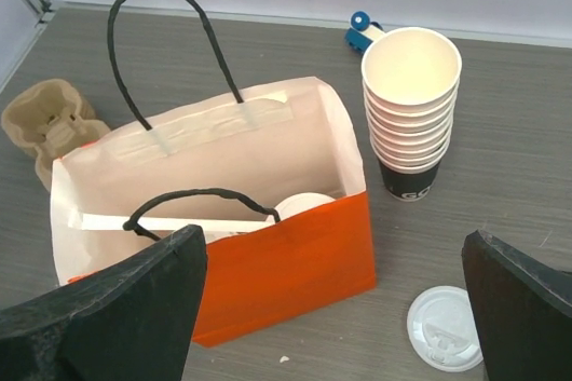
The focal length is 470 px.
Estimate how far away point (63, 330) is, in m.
0.073
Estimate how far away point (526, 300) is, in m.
0.100
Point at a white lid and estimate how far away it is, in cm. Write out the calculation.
Position in the image: (438, 321)
Edge pixels: (432, 288), (451, 371)
Size in pixels = √((451 − 432)² + (371 − 288)²) = 85 px
Physical size ≈ 8.9 cm
Depth = focal length × physical size / size in pixels = 470 × 8.9 / 85 = 49.2 cm
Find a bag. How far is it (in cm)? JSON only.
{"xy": [261, 143], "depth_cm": 42.4}
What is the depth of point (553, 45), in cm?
70.5
